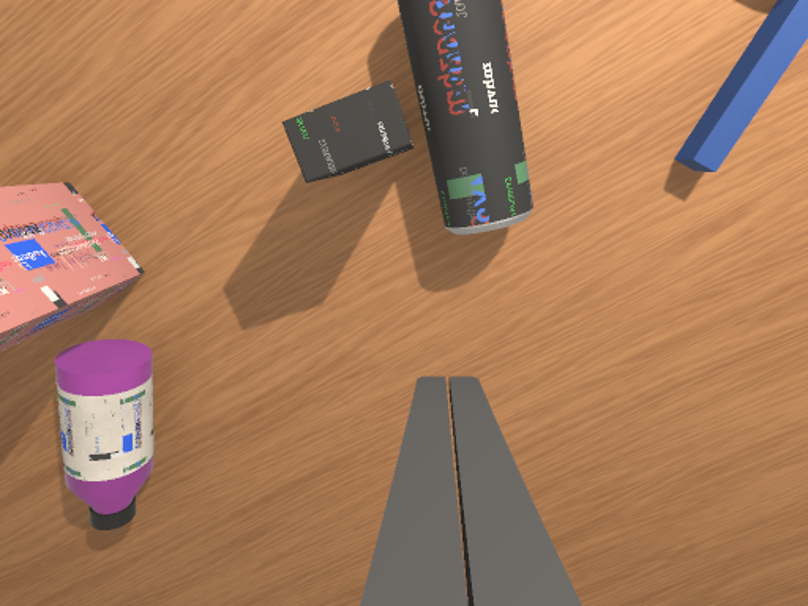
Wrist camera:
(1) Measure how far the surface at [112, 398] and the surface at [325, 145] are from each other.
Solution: roughly 9 in
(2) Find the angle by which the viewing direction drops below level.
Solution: roughly 72 degrees
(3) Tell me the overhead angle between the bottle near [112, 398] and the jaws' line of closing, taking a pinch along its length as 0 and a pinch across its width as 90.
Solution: roughly 81 degrees
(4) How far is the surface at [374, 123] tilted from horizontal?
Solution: roughly 0 degrees
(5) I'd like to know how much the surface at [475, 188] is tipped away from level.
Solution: roughly 15 degrees
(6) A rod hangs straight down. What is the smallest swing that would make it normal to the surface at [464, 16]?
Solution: roughly 7 degrees
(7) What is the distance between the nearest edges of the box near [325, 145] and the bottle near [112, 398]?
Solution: roughly 7 in
